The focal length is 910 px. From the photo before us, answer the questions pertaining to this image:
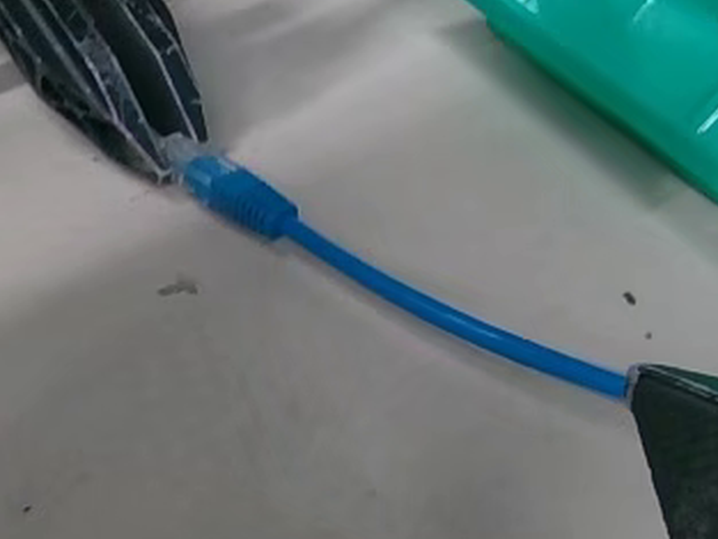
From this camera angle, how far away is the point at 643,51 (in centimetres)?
21.4

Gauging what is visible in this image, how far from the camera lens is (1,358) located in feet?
0.58

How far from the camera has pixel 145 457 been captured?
0.16m

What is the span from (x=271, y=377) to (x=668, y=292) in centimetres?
8.7

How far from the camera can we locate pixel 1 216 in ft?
0.68

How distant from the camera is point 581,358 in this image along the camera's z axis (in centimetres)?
18.6

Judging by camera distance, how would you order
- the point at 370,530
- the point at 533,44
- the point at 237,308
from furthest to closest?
the point at 533,44 > the point at 237,308 > the point at 370,530

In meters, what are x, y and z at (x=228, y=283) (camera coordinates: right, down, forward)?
(-0.029, 0.003, 0.196)

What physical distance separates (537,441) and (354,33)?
14.9 cm

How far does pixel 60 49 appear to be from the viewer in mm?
218

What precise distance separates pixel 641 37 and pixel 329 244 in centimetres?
8.4

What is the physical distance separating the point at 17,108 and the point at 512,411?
154 millimetres

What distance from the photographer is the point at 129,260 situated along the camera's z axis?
0.20m

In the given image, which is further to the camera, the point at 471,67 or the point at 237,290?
the point at 471,67

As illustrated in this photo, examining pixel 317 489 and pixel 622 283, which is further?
pixel 622 283

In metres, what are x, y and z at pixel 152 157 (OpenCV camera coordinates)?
(-0.050, -0.027, 0.216)

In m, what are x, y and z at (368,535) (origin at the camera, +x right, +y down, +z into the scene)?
(0.001, 0.045, 0.154)

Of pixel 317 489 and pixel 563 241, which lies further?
pixel 563 241

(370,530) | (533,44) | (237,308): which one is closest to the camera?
(370,530)

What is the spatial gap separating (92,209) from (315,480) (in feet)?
0.30

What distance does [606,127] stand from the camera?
24.9cm

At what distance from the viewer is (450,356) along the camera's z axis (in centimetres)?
18.4

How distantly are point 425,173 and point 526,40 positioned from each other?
46 millimetres
